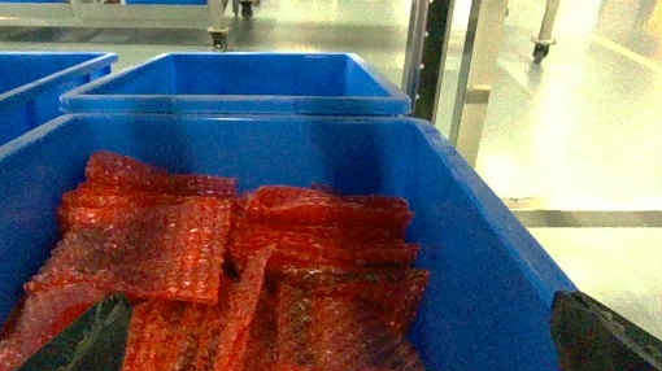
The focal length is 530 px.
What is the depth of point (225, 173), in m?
0.513
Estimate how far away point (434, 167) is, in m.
0.401
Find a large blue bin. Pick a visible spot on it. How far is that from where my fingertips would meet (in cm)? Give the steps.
Where the fingertips would meet: at (336, 316), depth: about 10.1 cm
Large blue bin: at (313, 83), depth: about 94.9 cm
Ahead = object depth - fingertip depth = 94.9 - 10.1 = 84.8 cm
Right of the fingertips: about 3.3 cm
Down from the fingertips: about -23.0 cm
Straight-line distance = sqrt(ahead^2 + right^2 + down^2) = sqrt(84.8^2 + 3.3^2 + (-23.0)^2) = 87.9 cm
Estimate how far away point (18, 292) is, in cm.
37.9
